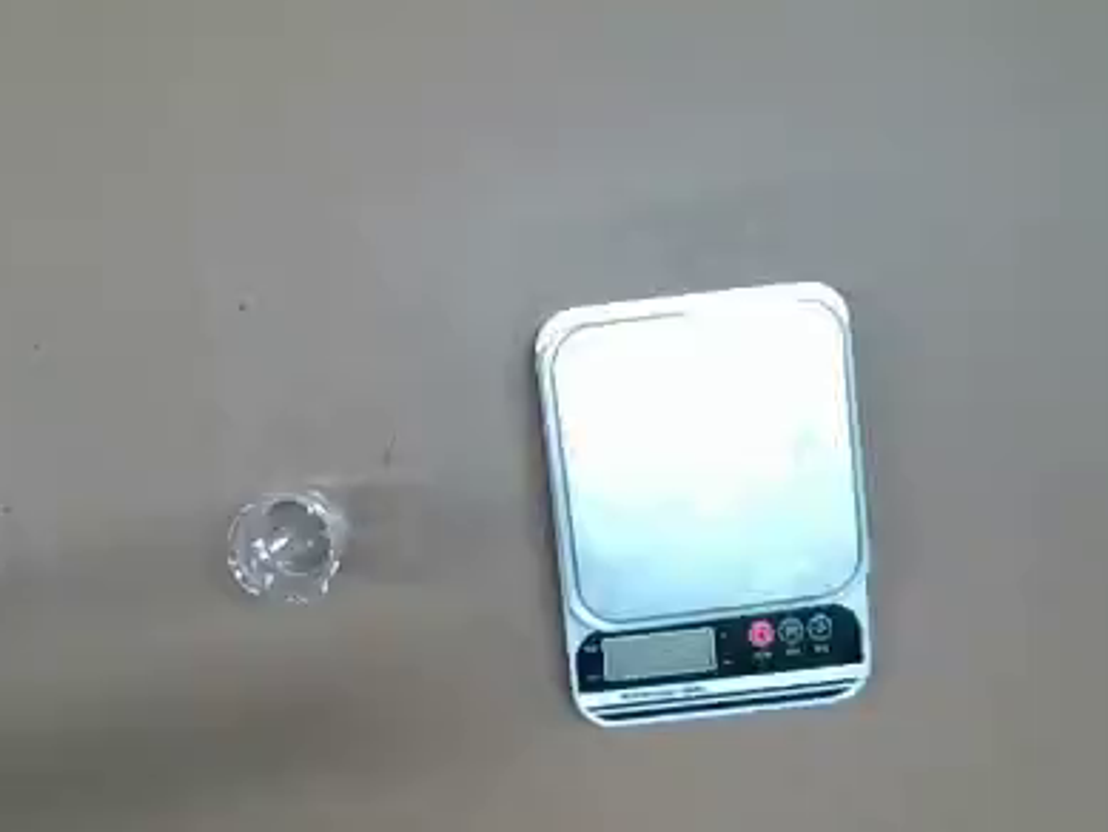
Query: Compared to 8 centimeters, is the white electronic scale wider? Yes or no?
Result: yes
